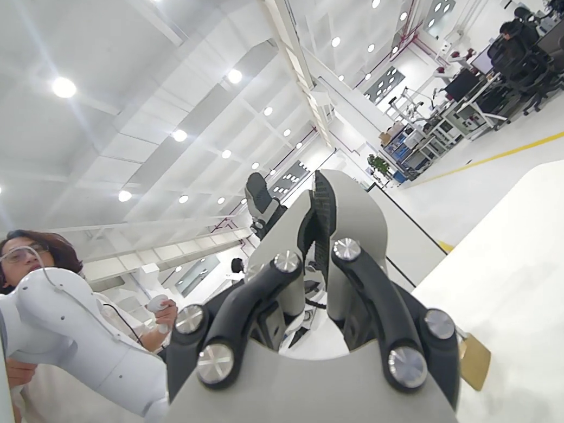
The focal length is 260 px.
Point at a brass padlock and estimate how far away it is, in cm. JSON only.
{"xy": [476, 360], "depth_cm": 26.1}
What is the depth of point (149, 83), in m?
3.097
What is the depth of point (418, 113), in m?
5.837
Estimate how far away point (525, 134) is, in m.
2.912
